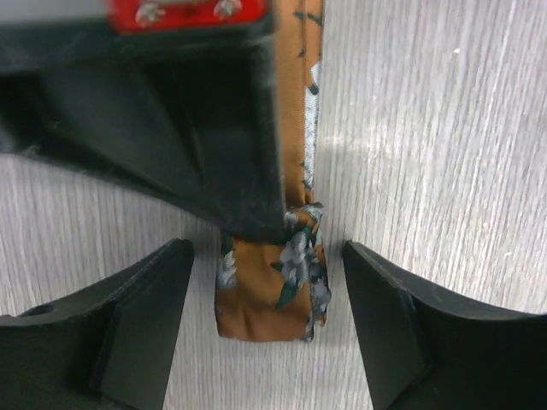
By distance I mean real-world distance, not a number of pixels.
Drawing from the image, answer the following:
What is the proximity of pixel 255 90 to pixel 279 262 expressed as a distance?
0.225 ft

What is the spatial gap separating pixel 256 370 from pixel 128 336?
102 millimetres

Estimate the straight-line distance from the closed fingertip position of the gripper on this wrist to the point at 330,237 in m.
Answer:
0.029

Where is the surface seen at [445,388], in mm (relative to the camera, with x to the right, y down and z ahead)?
(34, 36, 67)

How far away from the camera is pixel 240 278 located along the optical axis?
0.119 metres

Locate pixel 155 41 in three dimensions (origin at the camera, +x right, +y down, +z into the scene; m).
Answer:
(-0.016, -0.022, 0.045)

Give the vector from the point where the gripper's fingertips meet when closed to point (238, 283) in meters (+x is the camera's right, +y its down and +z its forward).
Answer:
(-0.009, 0.009, -0.030)

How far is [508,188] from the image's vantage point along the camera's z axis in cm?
14.6

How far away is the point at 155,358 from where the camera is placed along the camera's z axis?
102 mm

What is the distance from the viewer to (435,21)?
12.9 centimetres

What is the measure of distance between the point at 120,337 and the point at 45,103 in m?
0.056

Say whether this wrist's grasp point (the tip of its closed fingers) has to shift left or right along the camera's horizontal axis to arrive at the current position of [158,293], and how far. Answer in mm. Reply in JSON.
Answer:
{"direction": "left", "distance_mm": 33}

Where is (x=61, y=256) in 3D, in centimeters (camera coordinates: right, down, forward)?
(-9.8, 2.3, 15.3)

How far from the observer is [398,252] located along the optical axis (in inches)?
6.01

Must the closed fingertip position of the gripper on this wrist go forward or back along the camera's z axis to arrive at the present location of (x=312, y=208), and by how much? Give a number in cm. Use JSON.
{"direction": "back", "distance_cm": 2.5}

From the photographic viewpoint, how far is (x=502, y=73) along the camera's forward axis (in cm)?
13.4

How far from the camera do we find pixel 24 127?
0.243 feet

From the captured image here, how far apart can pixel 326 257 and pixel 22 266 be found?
0.463ft

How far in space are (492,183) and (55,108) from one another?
16.1cm

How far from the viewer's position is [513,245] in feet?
0.498

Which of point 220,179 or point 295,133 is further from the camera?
point 295,133

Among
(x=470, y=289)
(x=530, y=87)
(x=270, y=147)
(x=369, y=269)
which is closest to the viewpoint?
(x=270, y=147)

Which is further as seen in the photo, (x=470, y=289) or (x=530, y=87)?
(x=470, y=289)

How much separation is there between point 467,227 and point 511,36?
79mm

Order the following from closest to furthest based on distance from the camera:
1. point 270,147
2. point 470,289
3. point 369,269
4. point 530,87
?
point 270,147 → point 369,269 → point 530,87 → point 470,289

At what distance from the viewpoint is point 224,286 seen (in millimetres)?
120
